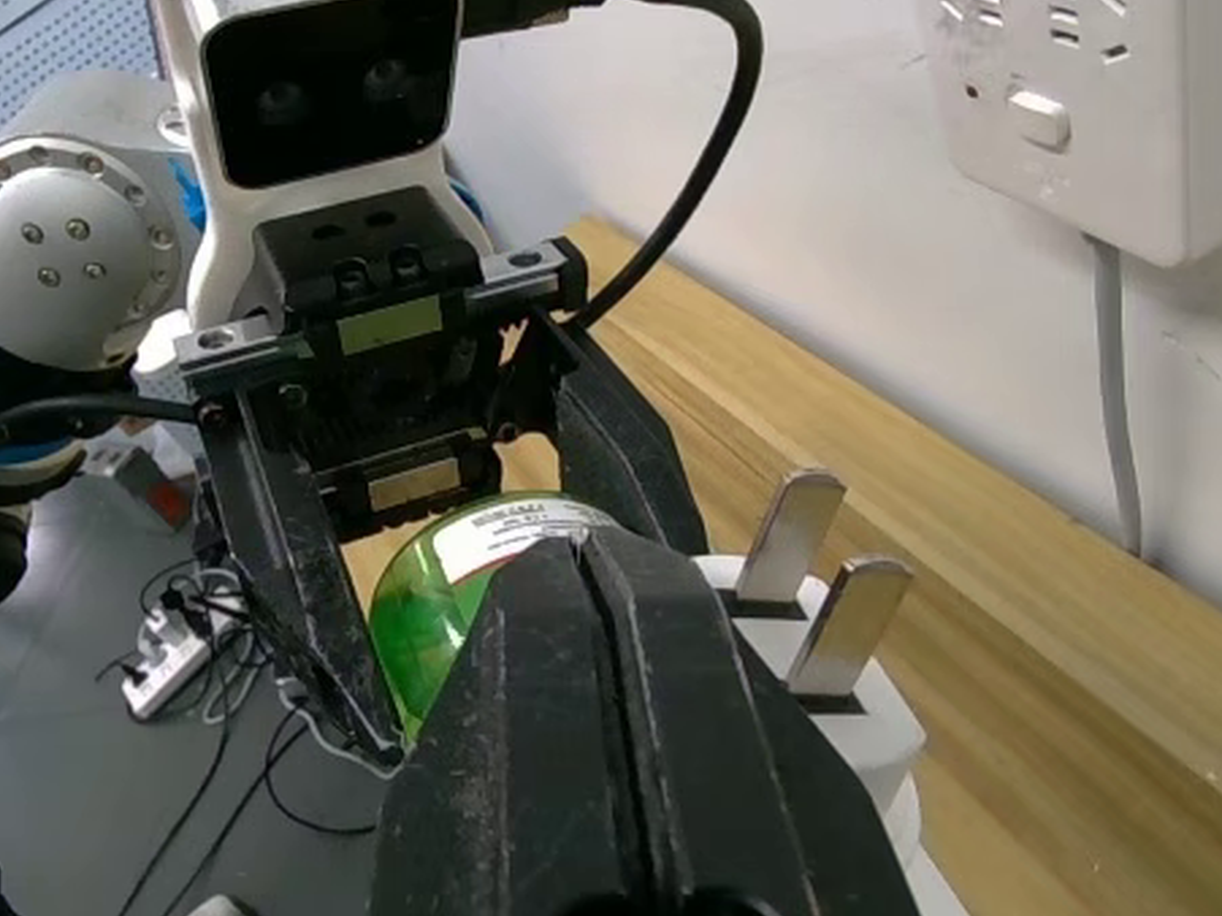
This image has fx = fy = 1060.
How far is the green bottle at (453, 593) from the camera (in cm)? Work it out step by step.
Real span ≈ 3.5 cm
Edges: (382, 671), (545, 493)
Span in pixels = √((545 - 382)² + (671 - 493)²) = 241 px
Depth = focal length · real span / span in pixels = 1060 · 3.5 / 241 = 15.4 cm
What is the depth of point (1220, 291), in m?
0.306
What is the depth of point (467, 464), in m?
0.208
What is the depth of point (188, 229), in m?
0.266
